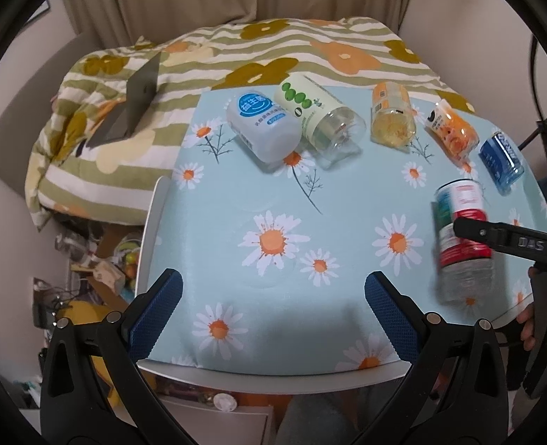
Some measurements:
What's the z-distance of the surface at 238,216 from the camera? Round it. 0.22 meters
What's the z-distance of the surface at 274,123 from the camera? Round it. 0.19 meters
What's the z-distance of the surface at 175,228 from the camera? Round it. 0.21 meters
What's the z-distance of the surface at 389,185 from the camera? Round it. 0.22 meters
What's the z-distance of the surface at 206,165 from the camera? Round it. 0.25 meters
What's the z-distance of the surface at 389,134 from the camera? Round it. 0.23 meters
